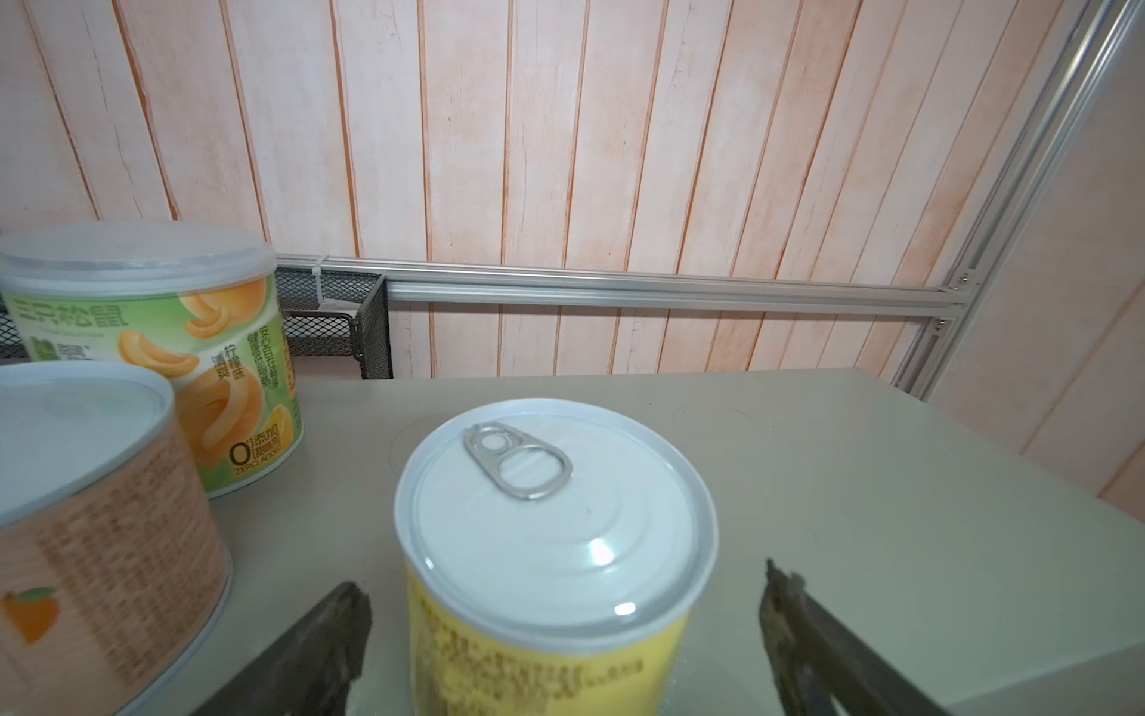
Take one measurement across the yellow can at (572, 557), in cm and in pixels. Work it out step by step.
True size ≈ 6.5 cm
Endpoints: (405, 557), (717, 557)
Size in the image = 717 − 405 = 312 px
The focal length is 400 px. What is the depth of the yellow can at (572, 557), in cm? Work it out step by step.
Depth = focal length × true size / size in the image = 400 × 6.5 / 312 = 8.3 cm
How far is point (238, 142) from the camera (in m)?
0.333
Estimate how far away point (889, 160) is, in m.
0.477
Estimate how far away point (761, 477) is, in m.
0.210
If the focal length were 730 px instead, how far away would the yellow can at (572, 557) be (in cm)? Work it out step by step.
Depth = focal length × true size / size in the image = 730 × 6.5 / 312 = 15.2 cm
